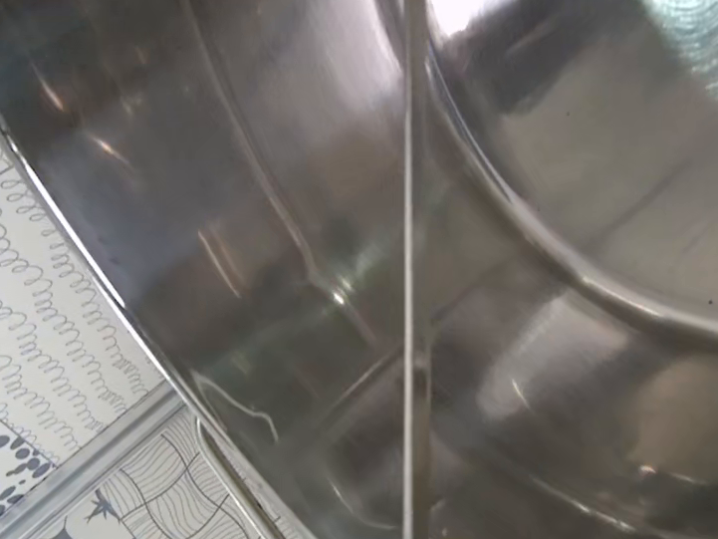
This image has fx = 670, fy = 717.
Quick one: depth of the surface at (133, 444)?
About 0.771 m

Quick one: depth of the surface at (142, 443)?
About 0.781 m

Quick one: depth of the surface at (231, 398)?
About 0.256 m

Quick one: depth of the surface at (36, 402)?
About 0.633 m

